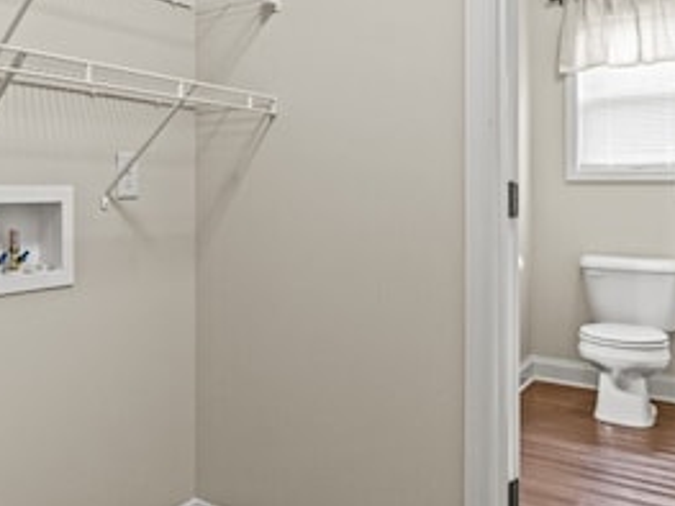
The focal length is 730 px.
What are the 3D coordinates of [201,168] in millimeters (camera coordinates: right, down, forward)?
(-442, -271, 2271)

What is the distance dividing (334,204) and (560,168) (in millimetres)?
2900

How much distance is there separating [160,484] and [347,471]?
57 cm

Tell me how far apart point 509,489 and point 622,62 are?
10.2ft

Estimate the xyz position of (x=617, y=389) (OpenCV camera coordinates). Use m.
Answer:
(1.28, 0.64, 4.02)

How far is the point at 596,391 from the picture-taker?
14.9ft

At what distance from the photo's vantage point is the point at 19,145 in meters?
1.66

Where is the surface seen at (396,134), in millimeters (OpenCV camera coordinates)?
(134, -314, 1976)

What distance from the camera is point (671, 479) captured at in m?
3.33

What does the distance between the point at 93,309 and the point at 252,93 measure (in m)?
0.77

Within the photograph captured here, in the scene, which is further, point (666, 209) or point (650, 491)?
point (666, 209)

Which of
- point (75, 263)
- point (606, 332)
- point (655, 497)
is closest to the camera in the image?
point (75, 263)

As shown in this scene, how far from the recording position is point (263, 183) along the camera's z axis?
217 centimetres

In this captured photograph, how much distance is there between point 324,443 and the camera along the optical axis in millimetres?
2138

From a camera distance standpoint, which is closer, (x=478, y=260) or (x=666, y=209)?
(x=478, y=260)

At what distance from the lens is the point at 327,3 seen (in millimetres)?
2036

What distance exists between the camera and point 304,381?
7.08 ft

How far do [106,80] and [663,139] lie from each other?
11.3ft

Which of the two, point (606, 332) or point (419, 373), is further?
point (606, 332)

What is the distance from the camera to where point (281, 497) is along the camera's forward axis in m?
2.21

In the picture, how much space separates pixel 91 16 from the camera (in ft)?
5.99

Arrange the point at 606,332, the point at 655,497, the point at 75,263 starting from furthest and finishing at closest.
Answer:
the point at 606,332 → the point at 655,497 → the point at 75,263

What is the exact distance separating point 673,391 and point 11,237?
12.5ft
